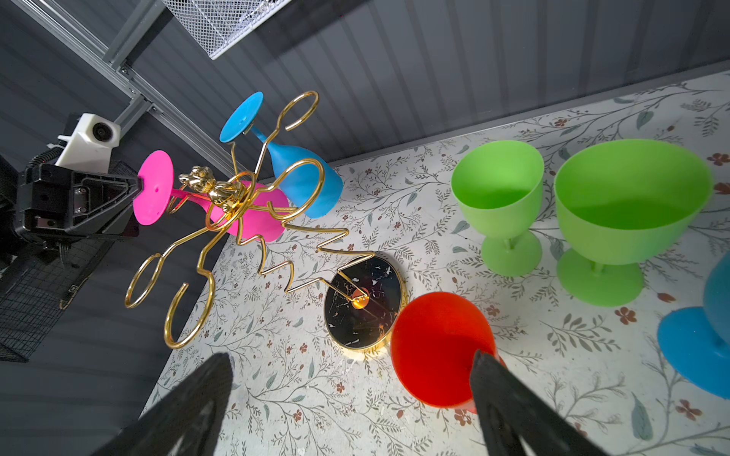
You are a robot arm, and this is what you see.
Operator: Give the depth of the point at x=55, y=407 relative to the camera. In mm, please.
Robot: 558
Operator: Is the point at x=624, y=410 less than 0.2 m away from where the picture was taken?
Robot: Nope.
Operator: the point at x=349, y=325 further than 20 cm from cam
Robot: Yep.
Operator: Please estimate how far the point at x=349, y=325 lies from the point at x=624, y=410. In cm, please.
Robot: 32.5
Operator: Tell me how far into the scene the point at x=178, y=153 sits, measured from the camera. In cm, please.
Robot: 79.2
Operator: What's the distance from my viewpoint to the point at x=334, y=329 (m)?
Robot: 0.441
